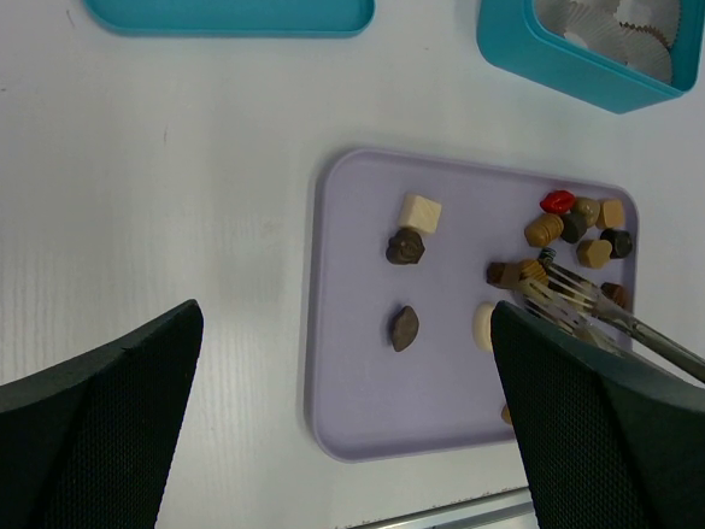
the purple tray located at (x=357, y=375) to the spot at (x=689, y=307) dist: 14.7 inches.
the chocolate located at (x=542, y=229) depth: 15.1 inches.
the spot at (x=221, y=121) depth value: 11.8 inches.
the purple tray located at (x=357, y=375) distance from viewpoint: 13.4 inches.
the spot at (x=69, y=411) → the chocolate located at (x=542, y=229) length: 14.6 inches.
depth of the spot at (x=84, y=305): 10.8 inches.
